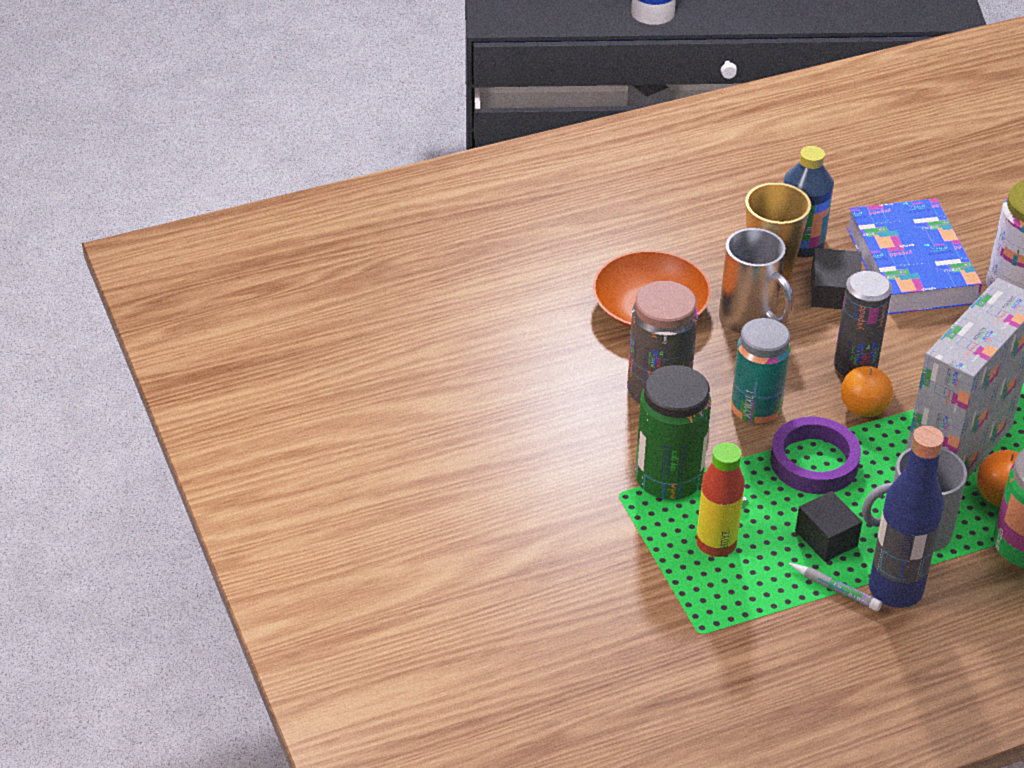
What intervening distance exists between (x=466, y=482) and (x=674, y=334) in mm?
291

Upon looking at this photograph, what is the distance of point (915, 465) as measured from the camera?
2.050m

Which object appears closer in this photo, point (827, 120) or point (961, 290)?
point (961, 290)

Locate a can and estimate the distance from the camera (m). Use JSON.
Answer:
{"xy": [862, 321], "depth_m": 2.363}

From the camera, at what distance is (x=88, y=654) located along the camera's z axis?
3108 millimetres

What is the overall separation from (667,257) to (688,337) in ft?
0.833

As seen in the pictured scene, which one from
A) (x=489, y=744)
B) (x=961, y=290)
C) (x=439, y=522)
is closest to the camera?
(x=489, y=744)

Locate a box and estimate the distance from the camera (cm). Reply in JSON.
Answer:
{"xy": [975, 376], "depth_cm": 214.9}

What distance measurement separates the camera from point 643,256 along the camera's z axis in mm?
2553

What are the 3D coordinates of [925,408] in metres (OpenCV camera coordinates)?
(0.453, 0.027, 2.217)

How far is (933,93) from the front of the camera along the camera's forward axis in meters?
2.862

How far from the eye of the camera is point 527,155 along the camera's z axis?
9.018 feet

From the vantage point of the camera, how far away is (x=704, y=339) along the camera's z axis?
2.483 metres

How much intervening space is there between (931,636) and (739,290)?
514 mm

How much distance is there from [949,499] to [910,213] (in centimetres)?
55.7

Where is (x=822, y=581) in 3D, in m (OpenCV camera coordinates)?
(0.336, 0.214, 2.188)

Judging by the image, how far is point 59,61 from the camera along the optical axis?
4.253 metres

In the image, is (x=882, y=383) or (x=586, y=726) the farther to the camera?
(x=882, y=383)

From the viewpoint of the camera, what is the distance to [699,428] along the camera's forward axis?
221.3 cm
